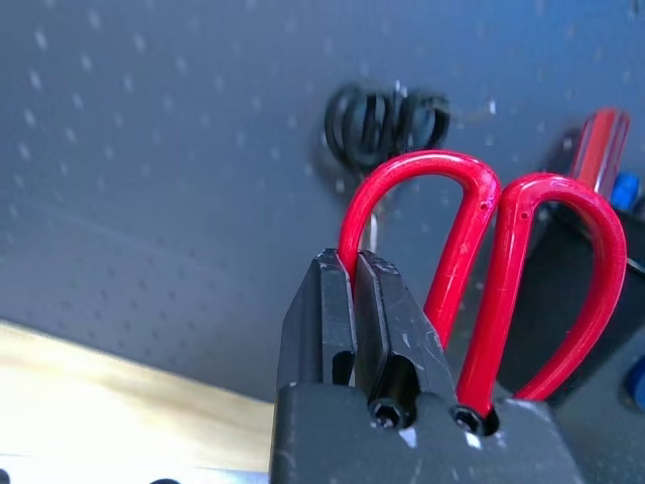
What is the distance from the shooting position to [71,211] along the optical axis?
27.5cm

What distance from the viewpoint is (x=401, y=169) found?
0.110m

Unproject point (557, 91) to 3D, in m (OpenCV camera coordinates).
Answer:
(0.145, -0.094, 0.237)

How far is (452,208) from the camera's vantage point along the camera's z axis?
0.279m

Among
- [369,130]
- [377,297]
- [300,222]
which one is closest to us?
[377,297]

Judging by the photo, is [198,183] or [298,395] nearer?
[298,395]

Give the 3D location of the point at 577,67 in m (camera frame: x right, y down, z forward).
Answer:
(0.153, -0.106, 0.230)

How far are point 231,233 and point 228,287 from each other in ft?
0.167

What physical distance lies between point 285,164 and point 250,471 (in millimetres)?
249

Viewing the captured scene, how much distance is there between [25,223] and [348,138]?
235 millimetres

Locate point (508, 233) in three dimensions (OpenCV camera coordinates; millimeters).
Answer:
(51, -3, 106)

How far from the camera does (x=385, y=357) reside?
3.08 inches

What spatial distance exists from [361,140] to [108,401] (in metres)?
0.282

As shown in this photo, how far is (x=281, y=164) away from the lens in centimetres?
26.0

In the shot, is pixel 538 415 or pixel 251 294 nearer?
pixel 538 415

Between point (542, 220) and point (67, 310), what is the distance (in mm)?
368

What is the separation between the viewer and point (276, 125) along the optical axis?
246 millimetres

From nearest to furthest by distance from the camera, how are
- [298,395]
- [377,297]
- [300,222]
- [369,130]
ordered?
[298,395] → [377,297] → [369,130] → [300,222]

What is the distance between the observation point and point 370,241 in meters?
0.291

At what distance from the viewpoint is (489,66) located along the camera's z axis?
0.229 m

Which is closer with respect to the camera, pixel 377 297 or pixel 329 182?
pixel 377 297

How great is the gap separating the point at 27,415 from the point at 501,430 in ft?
1.113

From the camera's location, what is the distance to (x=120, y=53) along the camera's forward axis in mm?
223
